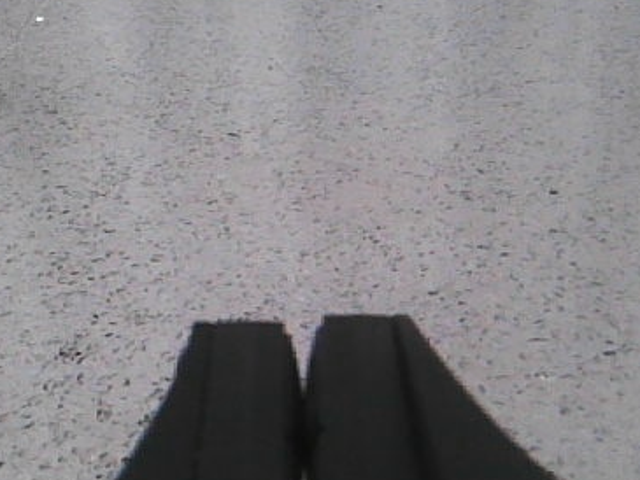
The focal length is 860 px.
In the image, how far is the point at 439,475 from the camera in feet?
0.254

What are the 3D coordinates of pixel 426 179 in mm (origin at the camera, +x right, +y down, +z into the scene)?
(39, -22, 314)

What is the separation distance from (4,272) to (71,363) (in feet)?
0.173

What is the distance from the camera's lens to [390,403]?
92 mm

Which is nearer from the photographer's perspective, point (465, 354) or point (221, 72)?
point (465, 354)

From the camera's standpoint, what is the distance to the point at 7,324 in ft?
0.822

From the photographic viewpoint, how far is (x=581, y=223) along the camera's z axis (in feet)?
0.945

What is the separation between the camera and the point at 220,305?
0.256 metres

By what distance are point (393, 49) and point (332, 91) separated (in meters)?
0.057

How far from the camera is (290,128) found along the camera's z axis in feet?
1.150

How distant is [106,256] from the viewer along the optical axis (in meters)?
0.278

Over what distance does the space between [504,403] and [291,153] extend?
0.145 meters

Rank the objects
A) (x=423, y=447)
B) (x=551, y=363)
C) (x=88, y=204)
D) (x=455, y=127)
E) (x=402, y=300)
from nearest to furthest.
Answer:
(x=423, y=447) → (x=551, y=363) → (x=402, y=300) → (x=88, y=204) → (x=455, y=127)

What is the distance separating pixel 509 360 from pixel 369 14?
27.6 centimetres

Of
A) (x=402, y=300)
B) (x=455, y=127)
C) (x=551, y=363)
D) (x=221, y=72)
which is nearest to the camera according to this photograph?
(x=551, y=363)

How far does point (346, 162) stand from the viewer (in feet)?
1.068

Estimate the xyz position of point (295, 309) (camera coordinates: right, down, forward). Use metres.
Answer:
(-0.007, 0.020, 0.254)

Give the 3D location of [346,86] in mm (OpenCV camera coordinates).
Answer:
(12, -69, 384)

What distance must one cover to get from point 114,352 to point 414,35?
0.845ft

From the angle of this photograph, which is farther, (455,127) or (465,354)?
(455,127)

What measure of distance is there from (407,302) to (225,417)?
17.1 centimetres

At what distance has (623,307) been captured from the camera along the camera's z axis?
9.92 inches
